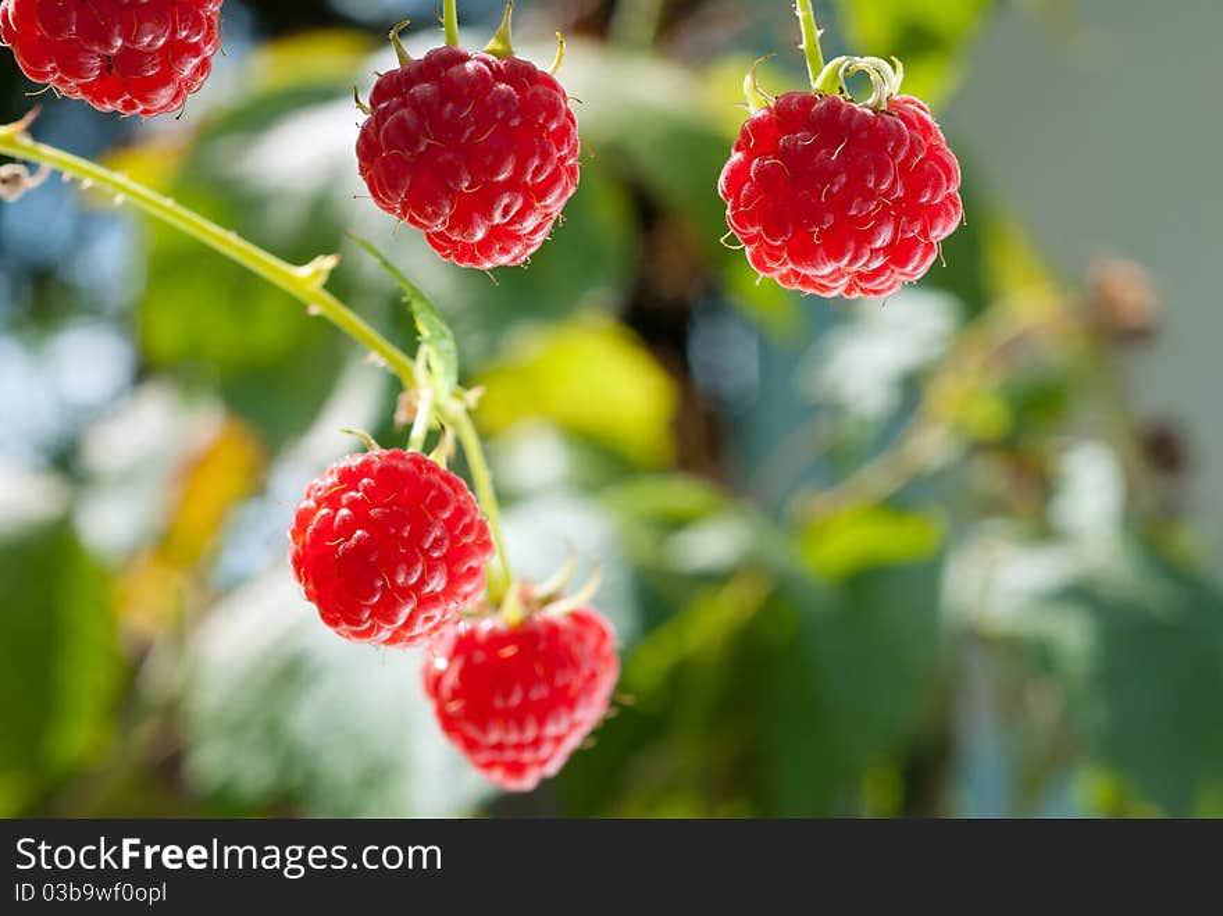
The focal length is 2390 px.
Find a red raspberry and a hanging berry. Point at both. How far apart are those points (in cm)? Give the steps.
Red raspberry: at (841, 192), depth ≈ 18.9 cm
Hanging berry: at (389, 548), depth ≈ 19.7 cm
Gap across the image ≈ 4.6 cm
Depth gap = 19.7 - 18.9 = 0.8 cm
Distance = √(gap across the image² + depth gap²) = √(4.6² + 0.8²) = 4.7 cm
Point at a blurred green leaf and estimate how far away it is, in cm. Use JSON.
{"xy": [309, 717], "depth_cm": 37.5}
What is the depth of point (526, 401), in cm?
51.0
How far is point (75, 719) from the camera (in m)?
0.429
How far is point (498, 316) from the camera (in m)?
0.343
